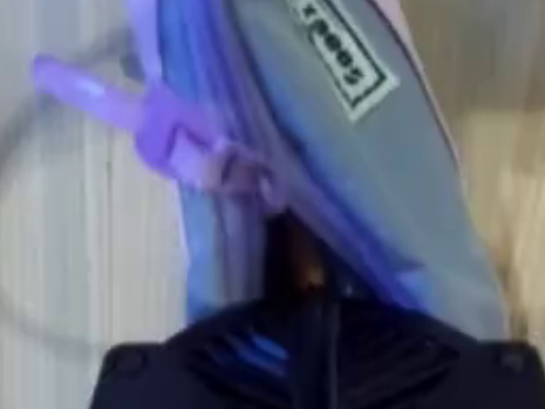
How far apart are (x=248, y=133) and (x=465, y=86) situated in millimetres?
94

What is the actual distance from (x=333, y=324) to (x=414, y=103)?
0.217 ft

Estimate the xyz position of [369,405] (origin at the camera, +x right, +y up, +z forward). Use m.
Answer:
(0.019, -0.039, 0.149)

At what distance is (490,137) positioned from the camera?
25.6 centimetres

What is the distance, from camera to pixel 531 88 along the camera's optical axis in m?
0.250

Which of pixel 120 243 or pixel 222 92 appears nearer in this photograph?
pixel 222 92

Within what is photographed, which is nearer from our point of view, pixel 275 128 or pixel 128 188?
pixel 275 128

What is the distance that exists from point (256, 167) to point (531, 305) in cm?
13.5

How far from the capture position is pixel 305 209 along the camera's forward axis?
0.184 m

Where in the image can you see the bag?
[328,107]

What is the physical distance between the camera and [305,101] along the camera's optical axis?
19.5 centimetres

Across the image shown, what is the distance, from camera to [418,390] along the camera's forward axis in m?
0.152

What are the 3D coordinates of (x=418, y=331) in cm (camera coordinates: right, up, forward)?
(3.2, -2.8, 16.8)

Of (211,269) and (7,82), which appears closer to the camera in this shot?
(211,269)

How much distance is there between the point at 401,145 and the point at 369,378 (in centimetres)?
6.6

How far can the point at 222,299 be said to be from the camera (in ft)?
0.616

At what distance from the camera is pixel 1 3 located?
26.2cm

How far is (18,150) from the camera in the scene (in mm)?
276
